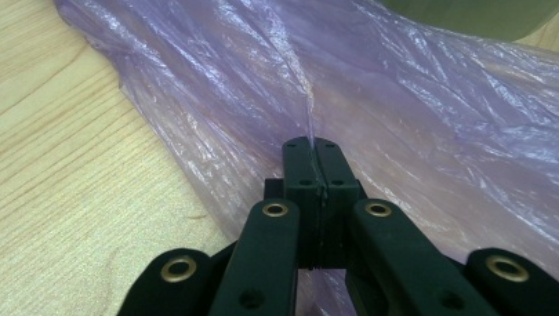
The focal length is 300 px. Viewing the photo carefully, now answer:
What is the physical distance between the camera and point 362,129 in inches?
4.53

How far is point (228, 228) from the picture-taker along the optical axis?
9.7 cm

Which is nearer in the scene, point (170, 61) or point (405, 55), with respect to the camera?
point (170, 61)

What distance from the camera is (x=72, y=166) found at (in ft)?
0.37

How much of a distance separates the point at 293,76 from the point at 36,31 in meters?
0.13

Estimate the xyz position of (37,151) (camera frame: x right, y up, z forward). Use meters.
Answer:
(-0.092, 0.003, 0.114)

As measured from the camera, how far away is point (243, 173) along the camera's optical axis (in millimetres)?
99

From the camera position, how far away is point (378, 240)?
0.204ft

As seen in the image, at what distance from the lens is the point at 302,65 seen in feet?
0.43

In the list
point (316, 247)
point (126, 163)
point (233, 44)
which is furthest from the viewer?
point (233, 44)

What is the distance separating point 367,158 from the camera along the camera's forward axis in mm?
109

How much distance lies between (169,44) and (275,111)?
0.06 metres

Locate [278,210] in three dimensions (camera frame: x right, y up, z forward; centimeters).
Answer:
(0.0, -1.3, 7.6)

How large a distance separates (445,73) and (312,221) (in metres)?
0.10

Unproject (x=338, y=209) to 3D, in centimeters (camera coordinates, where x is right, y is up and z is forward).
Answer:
(1.6, -1.4, 8.1)

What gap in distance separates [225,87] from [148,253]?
0.07m

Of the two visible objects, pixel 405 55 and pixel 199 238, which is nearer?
pixel 199 238

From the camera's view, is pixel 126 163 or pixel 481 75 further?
pixel 481 75

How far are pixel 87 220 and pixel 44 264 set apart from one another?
0.67 inches

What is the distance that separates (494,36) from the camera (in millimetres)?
154

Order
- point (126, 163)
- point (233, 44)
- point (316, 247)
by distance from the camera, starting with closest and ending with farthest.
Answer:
1. point (316, 247)
2. point (126, 163)
3. point (233, 44)

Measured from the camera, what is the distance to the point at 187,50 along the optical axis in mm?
128

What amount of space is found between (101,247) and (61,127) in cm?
5.6
